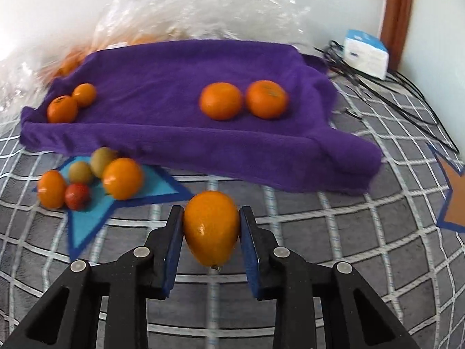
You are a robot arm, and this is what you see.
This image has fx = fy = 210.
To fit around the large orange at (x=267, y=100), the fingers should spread 4.1 cm.
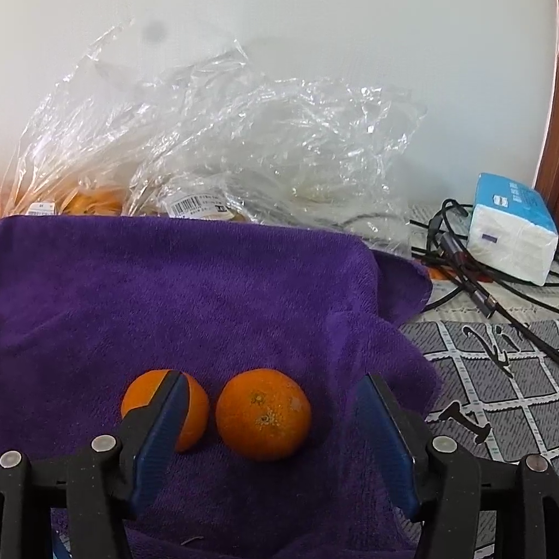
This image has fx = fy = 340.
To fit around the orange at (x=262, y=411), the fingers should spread 4.0 cm.
